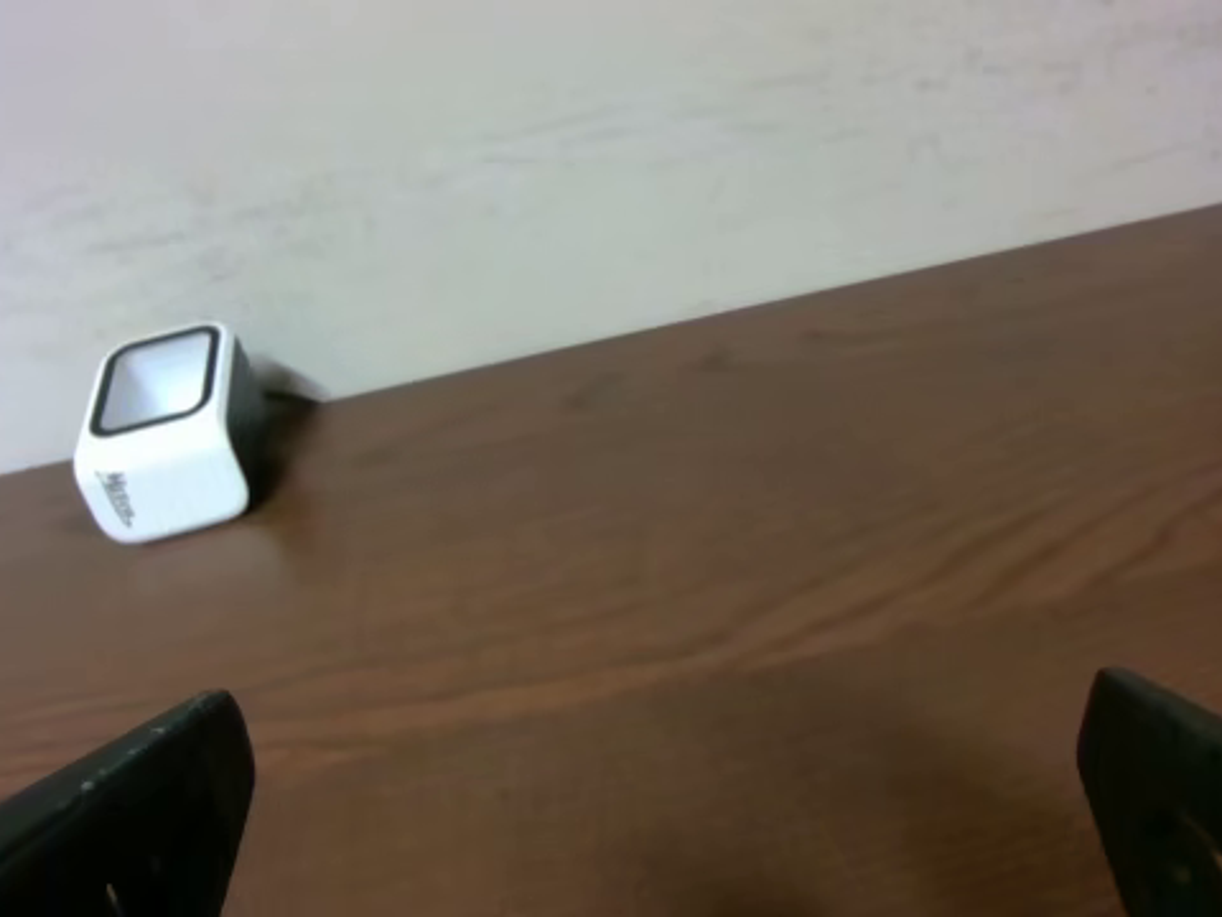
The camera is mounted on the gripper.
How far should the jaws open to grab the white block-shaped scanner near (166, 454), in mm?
About 112 millimetres, judging by the image.
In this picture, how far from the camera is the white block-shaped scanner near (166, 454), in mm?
Around 456 millimetres.
